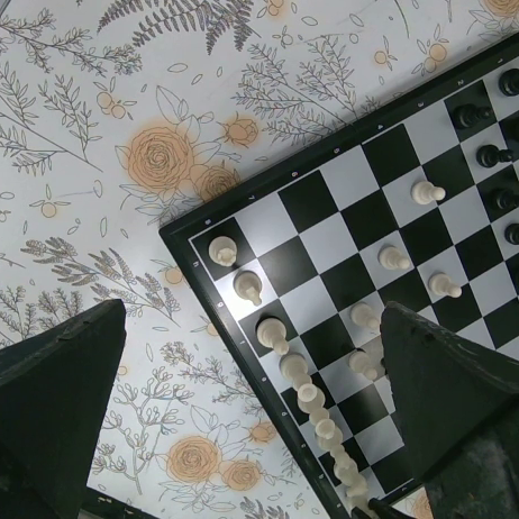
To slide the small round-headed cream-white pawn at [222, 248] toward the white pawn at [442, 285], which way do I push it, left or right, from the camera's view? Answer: right
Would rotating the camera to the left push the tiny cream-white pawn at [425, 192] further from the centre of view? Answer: yes
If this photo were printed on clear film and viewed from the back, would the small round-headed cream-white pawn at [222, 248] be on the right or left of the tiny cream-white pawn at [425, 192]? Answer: right
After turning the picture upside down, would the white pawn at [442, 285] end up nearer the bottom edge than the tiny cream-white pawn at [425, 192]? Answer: no
